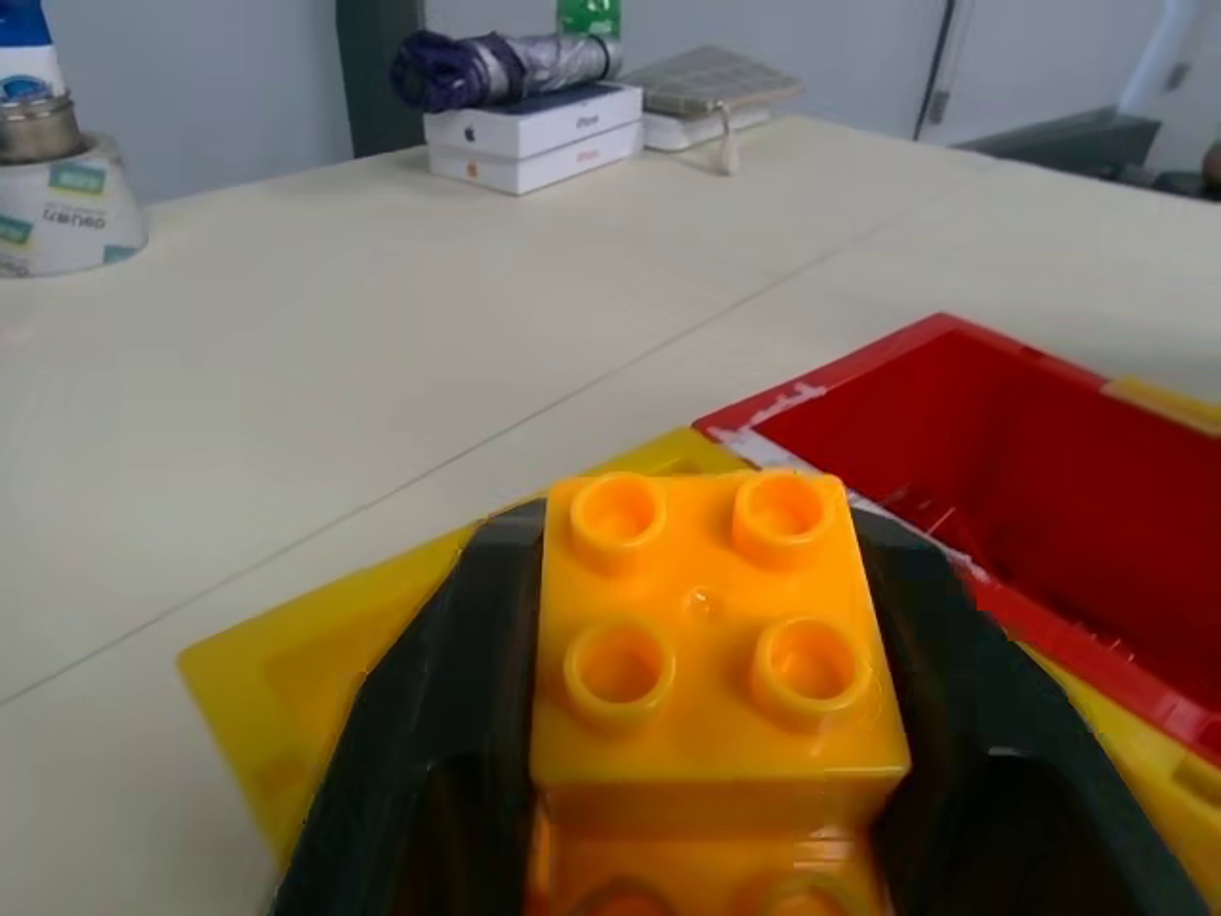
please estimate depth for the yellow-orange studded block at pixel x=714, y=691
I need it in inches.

2.6 in

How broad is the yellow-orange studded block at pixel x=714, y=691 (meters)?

0.032 m

